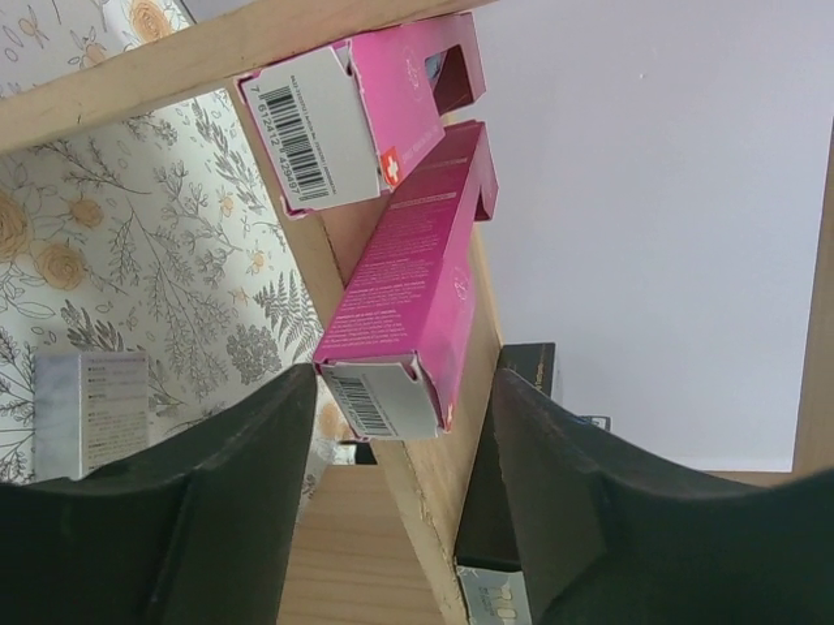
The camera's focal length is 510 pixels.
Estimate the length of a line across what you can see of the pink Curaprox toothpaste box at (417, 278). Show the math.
Real size ~ 4.1 cm
Edges: (357, 267), (474, 290)
Size in the image = sqrt((474 - 357)**2 + (290 - 267)**2) = 119 px
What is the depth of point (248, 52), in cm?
13.5
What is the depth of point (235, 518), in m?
0.085
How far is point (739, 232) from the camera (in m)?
0.516
